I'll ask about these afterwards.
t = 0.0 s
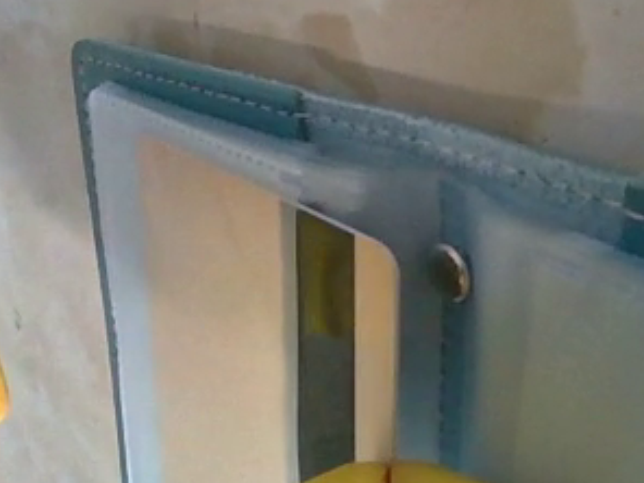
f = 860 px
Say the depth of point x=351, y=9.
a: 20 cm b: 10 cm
b: 10 cm
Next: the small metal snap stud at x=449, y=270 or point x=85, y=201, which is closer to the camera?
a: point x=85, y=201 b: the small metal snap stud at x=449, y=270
b: the small metal snap stud at x=449, y=270
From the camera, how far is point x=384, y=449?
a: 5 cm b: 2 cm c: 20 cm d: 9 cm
d: 9 cm
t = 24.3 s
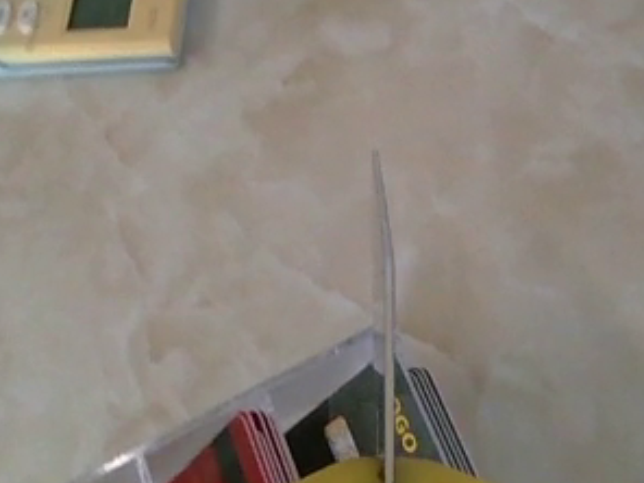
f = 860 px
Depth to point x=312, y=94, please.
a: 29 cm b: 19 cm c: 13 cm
a: 29 cm
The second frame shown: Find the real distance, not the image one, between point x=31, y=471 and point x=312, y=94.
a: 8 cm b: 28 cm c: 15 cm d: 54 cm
c: 15 cm
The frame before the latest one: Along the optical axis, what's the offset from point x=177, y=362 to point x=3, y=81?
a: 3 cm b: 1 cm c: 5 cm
c: 5 cm
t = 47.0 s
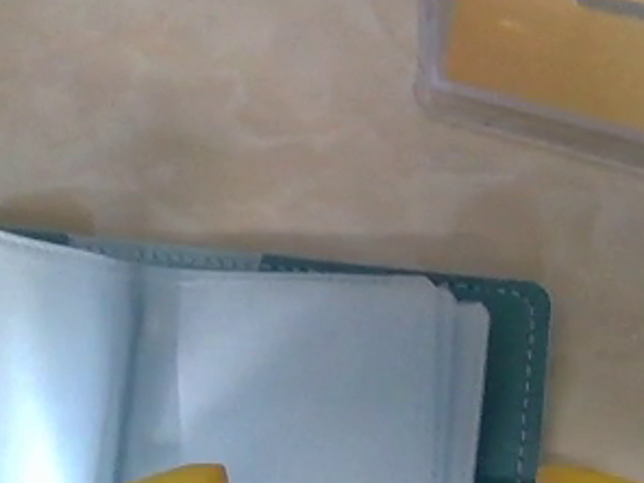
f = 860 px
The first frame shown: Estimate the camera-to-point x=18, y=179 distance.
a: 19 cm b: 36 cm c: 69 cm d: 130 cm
a: 19 cm
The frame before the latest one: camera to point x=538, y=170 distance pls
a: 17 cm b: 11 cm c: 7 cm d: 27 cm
d: 27 cm
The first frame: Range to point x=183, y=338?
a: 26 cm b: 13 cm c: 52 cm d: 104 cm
b: 13 cm
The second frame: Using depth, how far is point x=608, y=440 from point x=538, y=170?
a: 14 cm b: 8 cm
b: 8 cm
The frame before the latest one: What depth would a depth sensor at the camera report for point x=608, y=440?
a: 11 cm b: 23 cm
b: 23 cm
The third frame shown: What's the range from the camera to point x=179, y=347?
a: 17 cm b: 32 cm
a: 17 cm
